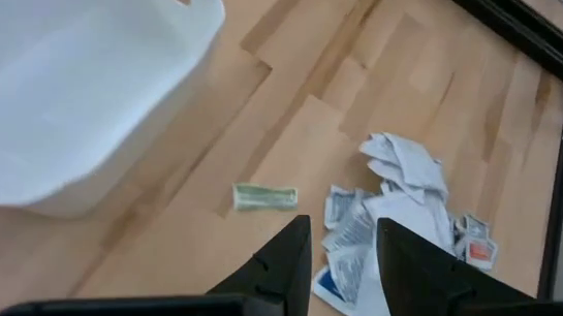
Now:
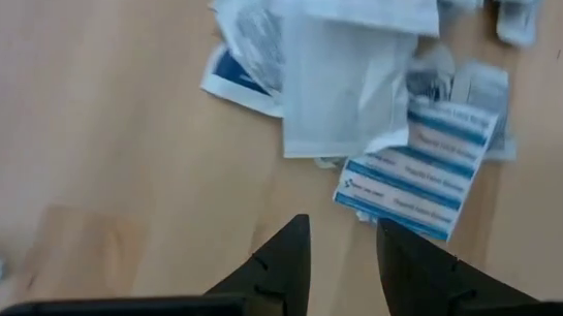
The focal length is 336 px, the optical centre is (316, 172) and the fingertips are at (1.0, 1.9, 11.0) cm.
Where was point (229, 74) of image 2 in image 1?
[327, 286]
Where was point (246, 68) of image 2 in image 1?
[337, 286]
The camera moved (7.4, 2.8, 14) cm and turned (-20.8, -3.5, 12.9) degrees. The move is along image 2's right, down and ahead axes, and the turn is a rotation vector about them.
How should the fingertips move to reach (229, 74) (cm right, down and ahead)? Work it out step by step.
Same point in image 1: (327, 286)
Lens distortion: small
Without the rotation = (327, 286) rotated by (20.8, 3.5, -12.9) degrees = (357, 154)
Shift in x = 357 - 229 = 128 px
Pixels from centre = 357 - 316 = 41 px
Depth = (focal length · move right - pixels from centre · move ahead) / shift = (336 · 7.4 - 41 · 14) / 128 = (2486.4 - 574) / 128 = 1912.4 / 128 = 14.9 cm
Right of the camera = (x - centre x) · depth / focal length = (229 - 316) · 14.9 / 336 = -3.9 cm
Down from the camera = (y - centre y) · depth / focal length = (74 - 172) · 14.9 / 336 = -4.3 cm
From the fingertips = (right, down, depth) - fingertips = (-3.9, -4.3, 14.9) - (1.0, 1.9, 11.0) = (-4.9, -6.2, 3.9) cm
Between the fingers? no
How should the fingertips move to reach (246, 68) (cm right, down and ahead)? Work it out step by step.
Same point in image 1: (337, 286)
Lens distortion: small
Without the rotation = (337, 286) rotated by (20.8, 3.5, -12.9) degrees = (367, 152)
Shift in x = 367 - 246 = 121 px
Pixels from centre = 367 - 316 = 51 px
Depth = (focal length · move right - pixels from centre · move ahead) / shift = (336 · 7.4 - 51 · 14) / 121 = (2486.4 - 714) / 121 = 1772.4 / 121 = 14.6 cm
Right of the camera = (x - centre x) · depth / focal length = (246 - 316) · 14.6 / 336 = -3.0 cm
Down from the camera = (y - centre y) · depth / focal length = (68 - 172) · 14.6 / 336 = -4.5 cm
From the fingertips = (right, down, depth) - fingertips = (-3.0, -4.5, 14.6) - (1.0, 1.9, 11.0) = (-4.0, -6.4, 3.6) cm
Between the fingers? no
